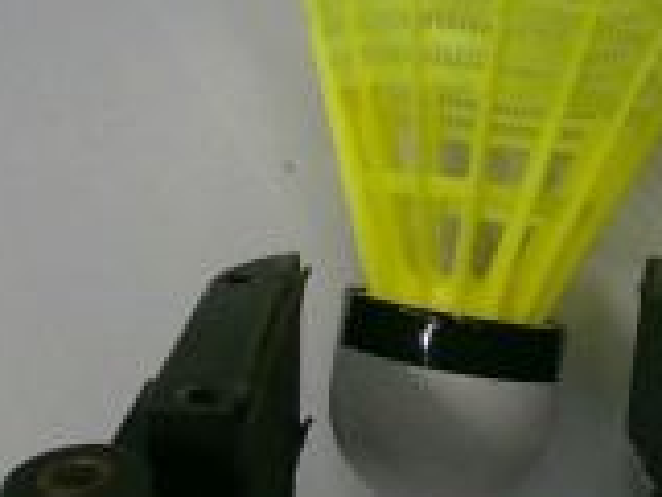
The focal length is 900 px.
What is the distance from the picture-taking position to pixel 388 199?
0.099 m

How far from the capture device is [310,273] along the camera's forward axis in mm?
127

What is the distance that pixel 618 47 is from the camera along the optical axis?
0.093 m

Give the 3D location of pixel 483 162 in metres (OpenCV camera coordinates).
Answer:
(0.016, -0.009, 0.095)

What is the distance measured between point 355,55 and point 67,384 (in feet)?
0.219

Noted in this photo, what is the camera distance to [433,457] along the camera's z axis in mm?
94

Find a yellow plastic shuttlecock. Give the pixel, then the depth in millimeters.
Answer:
[540, 14], 92 millimeters

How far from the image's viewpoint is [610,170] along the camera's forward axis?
97 mm

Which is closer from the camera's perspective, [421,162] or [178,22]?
[421,162]

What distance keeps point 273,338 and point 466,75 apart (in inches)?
1.38

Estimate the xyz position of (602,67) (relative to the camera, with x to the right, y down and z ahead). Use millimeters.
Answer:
(29, -19, 93)

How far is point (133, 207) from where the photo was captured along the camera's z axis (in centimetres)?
13.8

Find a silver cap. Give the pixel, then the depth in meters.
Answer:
[446,416], 0.095 meters

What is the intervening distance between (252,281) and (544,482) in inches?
1.81

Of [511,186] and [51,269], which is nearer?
[511,186]

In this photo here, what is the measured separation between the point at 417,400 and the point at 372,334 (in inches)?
0.43

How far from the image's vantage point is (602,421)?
11.0 cm

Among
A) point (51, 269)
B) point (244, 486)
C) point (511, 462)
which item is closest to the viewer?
point (244, 486)

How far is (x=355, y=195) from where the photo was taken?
0.101 meters
